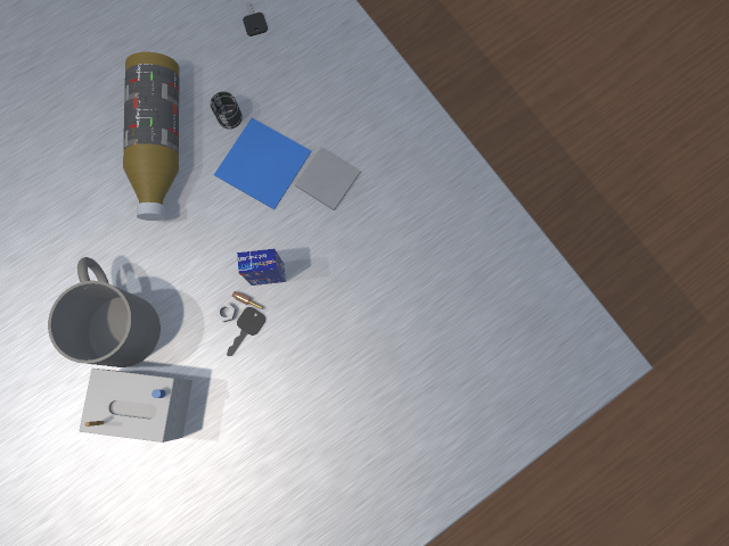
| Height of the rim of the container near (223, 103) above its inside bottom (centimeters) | 3.3 |
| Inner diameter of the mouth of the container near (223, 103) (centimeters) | 2.8 |
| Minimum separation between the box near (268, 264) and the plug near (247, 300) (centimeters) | 1.3 |
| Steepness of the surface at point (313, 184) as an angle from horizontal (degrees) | 0 |
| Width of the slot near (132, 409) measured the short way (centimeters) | 1.5 |
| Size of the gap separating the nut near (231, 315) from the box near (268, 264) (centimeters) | 3.3 |
